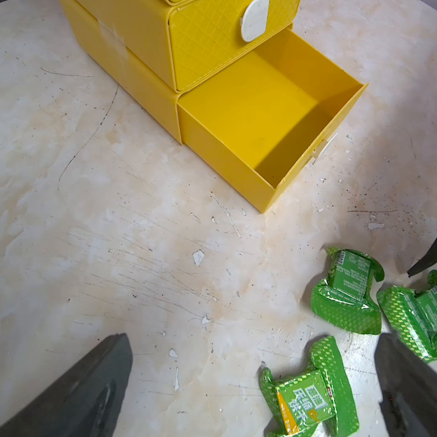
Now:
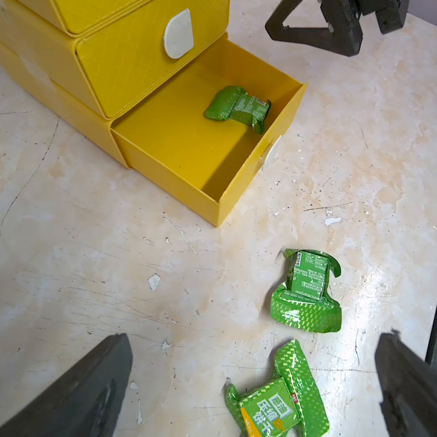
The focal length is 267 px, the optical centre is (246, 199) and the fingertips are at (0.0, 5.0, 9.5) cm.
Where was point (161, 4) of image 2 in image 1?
out of view
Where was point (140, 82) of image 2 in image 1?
[211, 60]
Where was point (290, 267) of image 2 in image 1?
[332, 264]
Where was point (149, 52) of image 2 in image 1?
[225, 31]
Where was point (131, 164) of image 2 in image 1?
[185, 141]
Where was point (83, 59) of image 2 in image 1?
[172, 29]
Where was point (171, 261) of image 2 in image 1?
[215, 240]
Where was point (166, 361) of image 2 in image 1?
[205, 335]
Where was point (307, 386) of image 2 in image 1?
[341, 383]
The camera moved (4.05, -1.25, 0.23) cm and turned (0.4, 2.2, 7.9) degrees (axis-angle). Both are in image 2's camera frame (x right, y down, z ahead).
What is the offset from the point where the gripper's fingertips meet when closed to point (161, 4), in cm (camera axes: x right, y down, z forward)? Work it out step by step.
Match in image 1: out of view, so can't triangulate
Estimated depth ≈ 22.2 cm
Right of the camera ≈ -7.1 cm
Down from the camera ≈ -15.2 cm
Offset = (right, down, depth) - fingertips = (-7.1, -15.2, 22.2) - (0.0, 5.0, 9.5) = (-7.1, -20.2, 12.7) cm
Would closing now pinch that exact spot? no
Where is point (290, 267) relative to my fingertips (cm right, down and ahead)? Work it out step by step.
Match in image 1: (332, 264)
Lens distortion: small
Without the rotation = (332, 264) rotated by (-0.4, -2.2, -7.9) degrees = (329, 254)
Shift in x = 329 - 290 = 39 px
Pixels from centre = 329 - 246 = 83 px
Depth = (focal length · move right - pixels from centre · move ahead) / shift = (267 · 4.05 - 83 · 0.23) / 39 = (1081.35 - 19.09) / 39 = 1062.26 / 39 = 27.2 cm
Right of the camera ≈ 4.5 cm
Down from the camera ≈ 6.5 cm
Offset = (right, down, depth) - fingertips = (4.5, 6.5, 27.2) - (0.0, 5.0, 9.5) = (4.5, 1.5, 17.7) cm
Would closing now pinch that exact spot? no
